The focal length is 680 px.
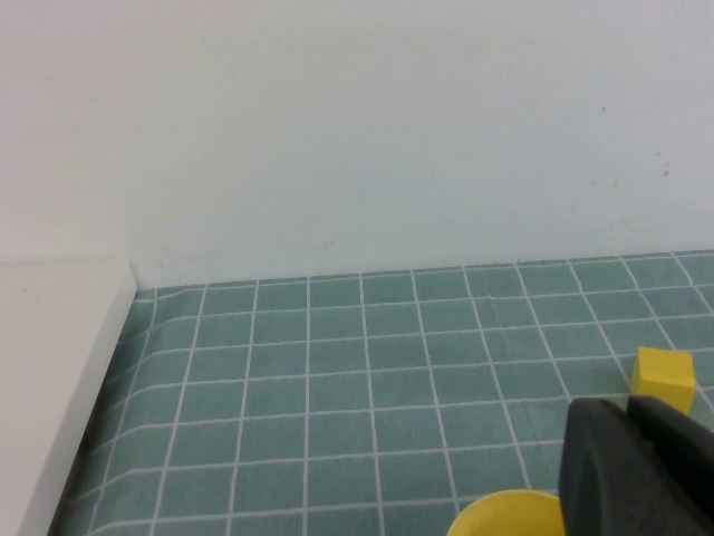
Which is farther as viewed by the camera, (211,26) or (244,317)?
(244,317)

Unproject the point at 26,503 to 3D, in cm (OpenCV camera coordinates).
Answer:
(-21.0, 14.3, 43.1)

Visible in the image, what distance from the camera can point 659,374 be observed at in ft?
1.605

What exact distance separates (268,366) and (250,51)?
260 mm

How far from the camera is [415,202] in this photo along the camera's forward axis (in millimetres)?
641

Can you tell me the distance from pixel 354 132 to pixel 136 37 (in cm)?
19.0

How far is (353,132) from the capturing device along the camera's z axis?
0.596m

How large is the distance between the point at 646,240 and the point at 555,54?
22.5 centimetres

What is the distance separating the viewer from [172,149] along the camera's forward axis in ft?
1.963

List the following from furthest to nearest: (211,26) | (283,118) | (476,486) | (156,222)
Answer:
(156,222) > (283,118) > (211,26) > (476,486)

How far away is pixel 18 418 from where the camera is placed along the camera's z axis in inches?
19.42

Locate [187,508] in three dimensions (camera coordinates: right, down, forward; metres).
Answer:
(-0.116, 0.158, 0.464)

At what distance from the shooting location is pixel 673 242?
0.681 m

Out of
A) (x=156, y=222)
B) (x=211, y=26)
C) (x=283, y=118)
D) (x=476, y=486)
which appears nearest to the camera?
(x=476, y=486)

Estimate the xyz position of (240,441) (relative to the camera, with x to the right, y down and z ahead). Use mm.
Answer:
(-89, 124, 511)

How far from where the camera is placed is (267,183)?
2.043 feet

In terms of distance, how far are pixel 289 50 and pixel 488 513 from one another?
38.9cm

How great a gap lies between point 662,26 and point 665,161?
12.7 cm

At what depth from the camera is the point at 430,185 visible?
63.1 cm

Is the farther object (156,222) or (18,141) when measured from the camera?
(156,222)

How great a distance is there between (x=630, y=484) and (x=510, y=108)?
541mm

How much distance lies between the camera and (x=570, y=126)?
60.2 centimetres

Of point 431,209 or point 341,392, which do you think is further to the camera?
point 431,209
